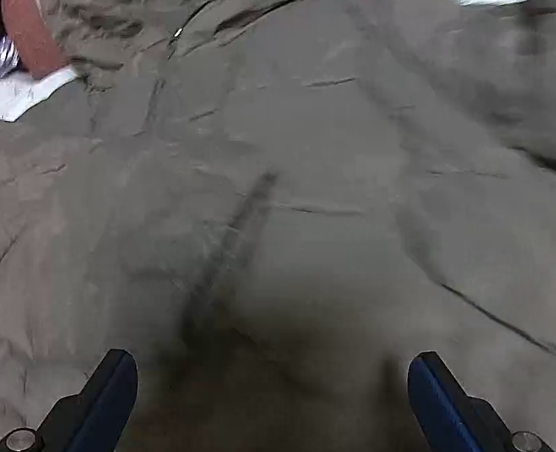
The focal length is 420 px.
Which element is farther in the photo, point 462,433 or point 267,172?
point 267,172

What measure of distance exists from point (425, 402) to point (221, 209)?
0.158 meters

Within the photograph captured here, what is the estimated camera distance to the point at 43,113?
0.358m

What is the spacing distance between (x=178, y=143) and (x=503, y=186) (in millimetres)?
199

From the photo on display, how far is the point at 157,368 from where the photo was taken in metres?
0.175

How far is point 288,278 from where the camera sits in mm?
184

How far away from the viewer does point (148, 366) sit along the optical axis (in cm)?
17.7

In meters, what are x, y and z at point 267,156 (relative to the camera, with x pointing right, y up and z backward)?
(-0.006, 0.040, -0.239)

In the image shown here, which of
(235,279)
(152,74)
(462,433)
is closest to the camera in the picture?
(462,433)

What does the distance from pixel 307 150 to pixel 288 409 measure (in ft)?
0.462

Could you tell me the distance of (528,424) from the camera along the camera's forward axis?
112 mm

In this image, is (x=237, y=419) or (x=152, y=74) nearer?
(x=237, y=419)

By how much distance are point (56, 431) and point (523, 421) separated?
0.454ft

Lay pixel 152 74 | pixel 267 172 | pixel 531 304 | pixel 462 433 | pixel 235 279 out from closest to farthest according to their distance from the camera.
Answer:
1. pixel 462 433
2. pixel 531 304
3. pixel 235 279
4. pixel 267 172
5. pixel 152 74

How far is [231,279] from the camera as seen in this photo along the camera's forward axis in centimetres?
19.4

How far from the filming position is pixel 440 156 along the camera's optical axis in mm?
201

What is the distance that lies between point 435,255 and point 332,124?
0.106m

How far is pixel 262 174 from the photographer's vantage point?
23.2cm

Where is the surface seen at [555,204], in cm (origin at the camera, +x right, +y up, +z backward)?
(12.4, 1.1, -15.7)

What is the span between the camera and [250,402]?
0.152 m

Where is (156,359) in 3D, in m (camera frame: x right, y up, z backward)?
(-0.055, -0.061, -0.178)

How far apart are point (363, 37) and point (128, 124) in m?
0.185

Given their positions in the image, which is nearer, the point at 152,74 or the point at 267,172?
the point at 267,172
